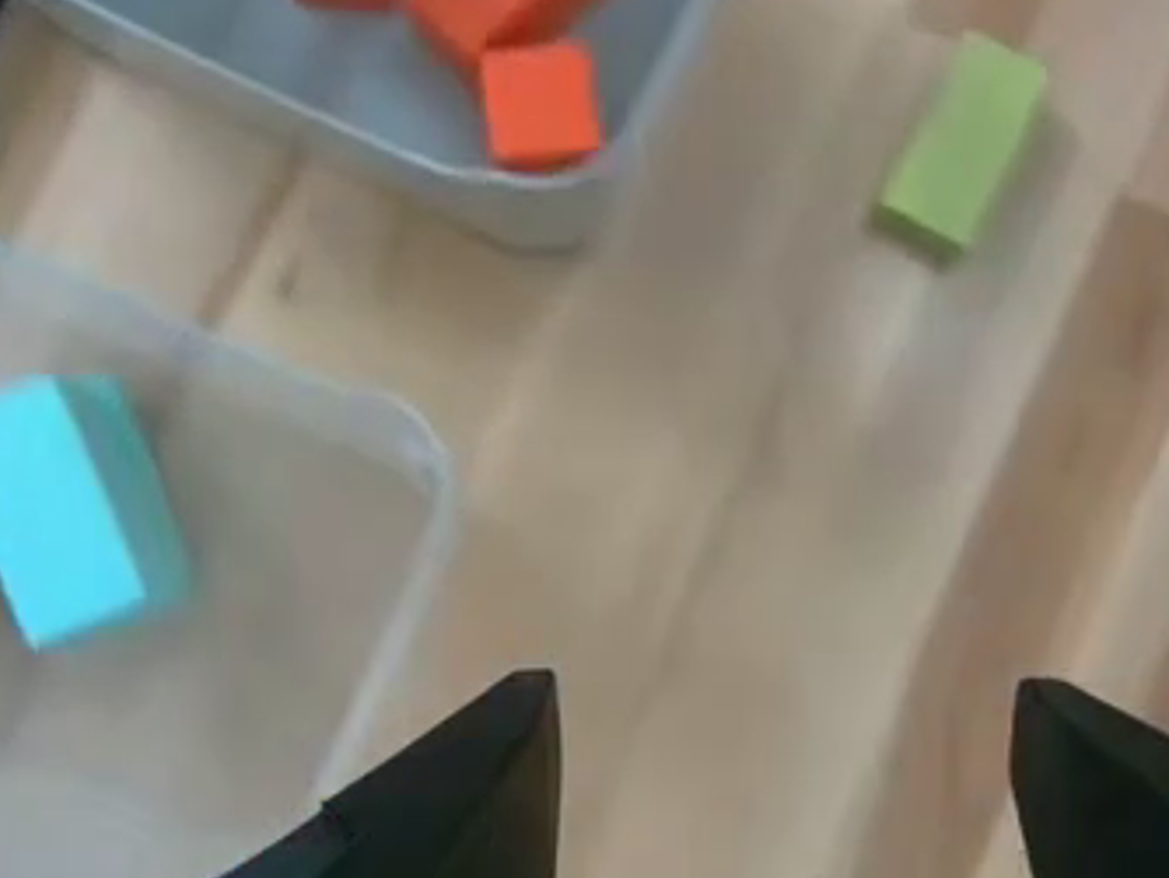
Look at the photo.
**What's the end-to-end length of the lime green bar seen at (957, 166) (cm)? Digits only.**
6.1

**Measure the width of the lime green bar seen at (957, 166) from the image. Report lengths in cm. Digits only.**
3.0

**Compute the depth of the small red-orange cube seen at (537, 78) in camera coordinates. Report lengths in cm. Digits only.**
30.0

